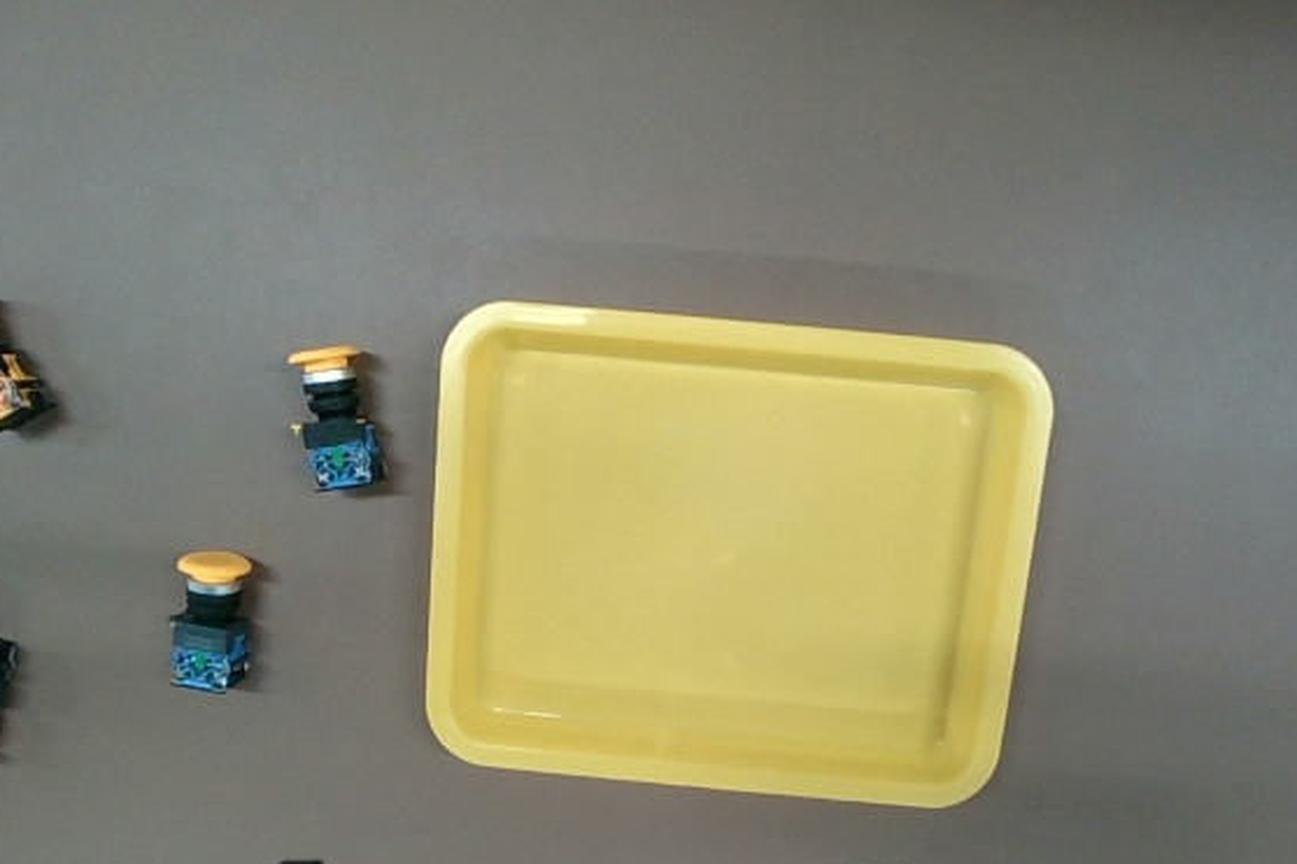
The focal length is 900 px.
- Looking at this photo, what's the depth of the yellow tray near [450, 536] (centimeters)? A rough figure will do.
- 51 centimeters.
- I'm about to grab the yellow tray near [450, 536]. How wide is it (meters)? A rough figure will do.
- 0.33 meters.
